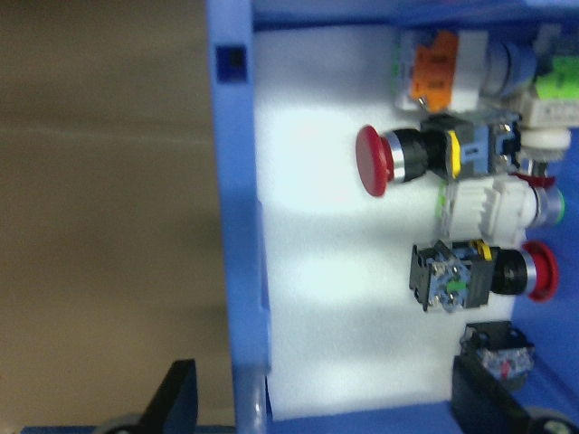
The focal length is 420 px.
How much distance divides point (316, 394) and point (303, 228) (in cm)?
14.7

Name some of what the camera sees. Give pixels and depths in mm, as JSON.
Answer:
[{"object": "red mushroom button", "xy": [398, 158], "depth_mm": 226}]

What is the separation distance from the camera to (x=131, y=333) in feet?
0.974

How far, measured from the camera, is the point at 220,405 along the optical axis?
1.085 ft

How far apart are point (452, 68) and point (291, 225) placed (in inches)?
5.20

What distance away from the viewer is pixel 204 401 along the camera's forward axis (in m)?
0.327

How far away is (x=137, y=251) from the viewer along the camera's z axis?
0.273 metres

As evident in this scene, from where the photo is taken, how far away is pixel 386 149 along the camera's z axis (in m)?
0.226

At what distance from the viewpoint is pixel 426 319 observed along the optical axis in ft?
1.043

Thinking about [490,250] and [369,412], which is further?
[369,412]

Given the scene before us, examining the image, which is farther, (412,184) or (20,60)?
(412,184)

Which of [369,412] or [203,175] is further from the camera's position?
[369,412]

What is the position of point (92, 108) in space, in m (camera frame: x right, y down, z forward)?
(-0.113, -0.061, 0.236)

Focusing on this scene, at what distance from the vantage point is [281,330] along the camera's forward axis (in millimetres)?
307

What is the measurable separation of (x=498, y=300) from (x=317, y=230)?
0.155 m

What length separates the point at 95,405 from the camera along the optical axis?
32.1 centimetres

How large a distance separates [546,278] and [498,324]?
70 millimetres

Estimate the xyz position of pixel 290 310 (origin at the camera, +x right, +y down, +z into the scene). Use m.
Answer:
(-0.002, 0.068, 0.302)
